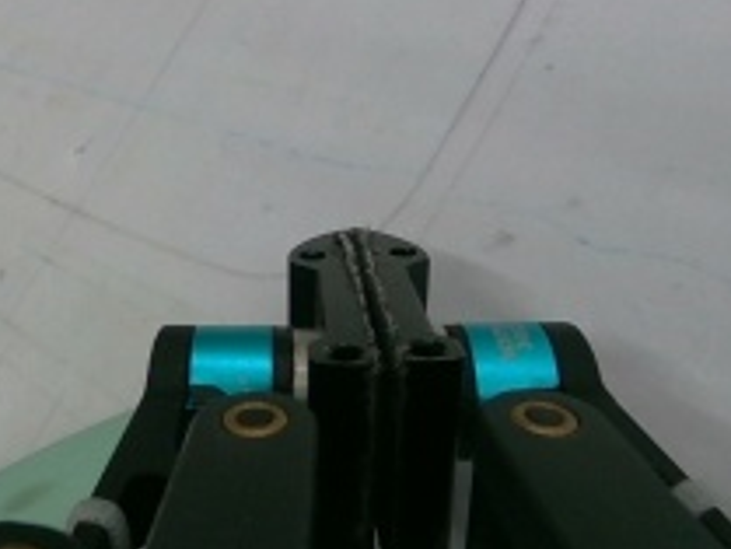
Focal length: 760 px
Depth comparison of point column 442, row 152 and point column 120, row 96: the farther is point column 120, row 96.
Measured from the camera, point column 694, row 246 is 10.1 centimetres away.
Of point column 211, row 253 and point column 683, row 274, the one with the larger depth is point column 211, row 253.
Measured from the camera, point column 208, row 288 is 12.7 centimetres away.
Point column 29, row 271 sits 14.6 centimetres from the camera.
